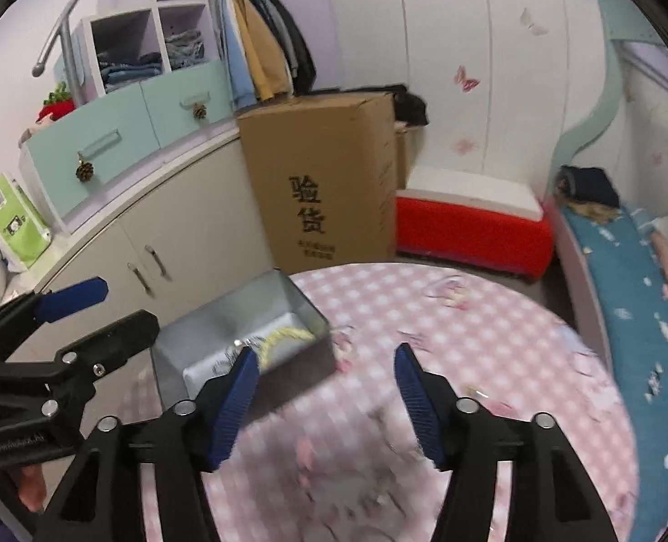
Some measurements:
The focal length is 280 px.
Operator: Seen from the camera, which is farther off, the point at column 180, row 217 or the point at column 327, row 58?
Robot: The point at column 327, row 58
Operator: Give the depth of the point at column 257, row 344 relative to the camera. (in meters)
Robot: About 0.272m
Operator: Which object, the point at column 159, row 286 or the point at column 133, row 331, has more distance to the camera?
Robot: The point at column 159, row 286
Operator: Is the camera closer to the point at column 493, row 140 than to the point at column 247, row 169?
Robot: No
